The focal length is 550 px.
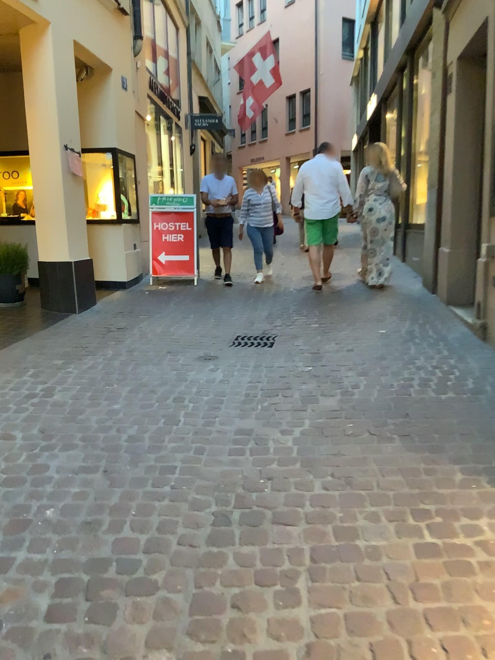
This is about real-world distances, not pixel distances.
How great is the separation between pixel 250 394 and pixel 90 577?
174cm

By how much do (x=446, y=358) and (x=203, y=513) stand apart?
7.89 ft

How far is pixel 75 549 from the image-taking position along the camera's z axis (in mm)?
1966

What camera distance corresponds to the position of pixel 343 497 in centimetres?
224

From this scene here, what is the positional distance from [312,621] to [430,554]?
20.0 inches

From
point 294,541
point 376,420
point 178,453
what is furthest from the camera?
point 376,420

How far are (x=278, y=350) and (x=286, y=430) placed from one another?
1481 millimetres

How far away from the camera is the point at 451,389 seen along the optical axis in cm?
333

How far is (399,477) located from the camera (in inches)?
93.3

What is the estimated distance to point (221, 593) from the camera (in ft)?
5.76

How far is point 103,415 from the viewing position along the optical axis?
3129mm

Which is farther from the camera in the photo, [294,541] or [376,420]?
[376,420]

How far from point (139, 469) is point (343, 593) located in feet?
3.80

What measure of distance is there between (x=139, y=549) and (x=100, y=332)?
3.19 m

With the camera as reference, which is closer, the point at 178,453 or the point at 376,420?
the point at 178,453

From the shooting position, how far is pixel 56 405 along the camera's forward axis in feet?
10.7

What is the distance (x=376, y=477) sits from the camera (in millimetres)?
2385

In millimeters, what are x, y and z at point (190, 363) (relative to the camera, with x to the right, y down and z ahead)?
(-415, 304, 4078)

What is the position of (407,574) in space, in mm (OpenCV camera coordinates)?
(522, 818, 1773)

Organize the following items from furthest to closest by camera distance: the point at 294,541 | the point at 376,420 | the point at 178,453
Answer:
the point at 376,420, the point at 178,453, the point at 294,541

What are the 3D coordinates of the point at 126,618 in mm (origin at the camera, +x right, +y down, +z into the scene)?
(-364, 898, 1658)

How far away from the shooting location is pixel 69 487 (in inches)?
93.4
